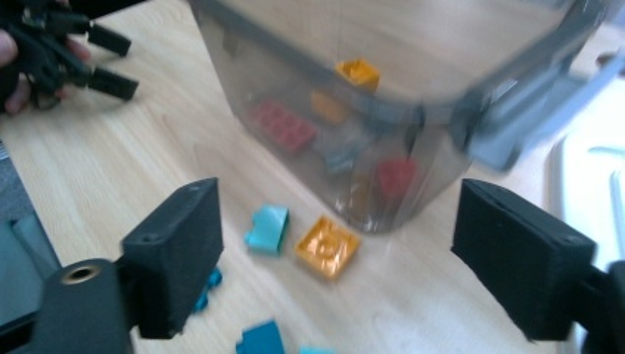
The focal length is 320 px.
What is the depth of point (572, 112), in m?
0.123
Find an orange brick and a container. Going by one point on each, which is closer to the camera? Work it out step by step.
Orange brick: at (329, 247), depth ≈ 21.0 cm
Container: at (411, 117), depth ≈ 11.1 cm
Compare the depths: 11.1 < 21.0
Closer to the camera: container
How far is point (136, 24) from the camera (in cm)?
43.5
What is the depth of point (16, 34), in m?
0.261
